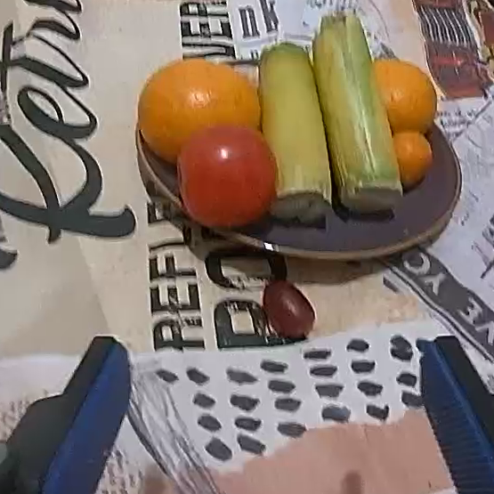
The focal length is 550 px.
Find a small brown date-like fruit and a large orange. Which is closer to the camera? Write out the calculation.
Small brown date-like fruit: at (288, 312), depth: about 24.6 cm
Large orange: at (190, 95), depth: about 27.3 cm
Compare the depths: 24.6 < 27.3
Closer: small brown date-like fruit
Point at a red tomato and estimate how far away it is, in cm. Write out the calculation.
Pixel: (224, 164)
Edge pixels: (222, 125), (233, 228)
Size in pixels = sqrt((233 - 222)^2 + (228 - 125)^2) = 104 px
Physical size: about 4.7 cm
Depth = focal length * physical size / size in pixels = 550 * 4.7 / 104 = 24.9 cm
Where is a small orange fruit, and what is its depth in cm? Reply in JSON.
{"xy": [408, 91], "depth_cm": 32.6}
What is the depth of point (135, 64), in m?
0.388
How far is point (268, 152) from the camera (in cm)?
25.4
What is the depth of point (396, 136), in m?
0.312
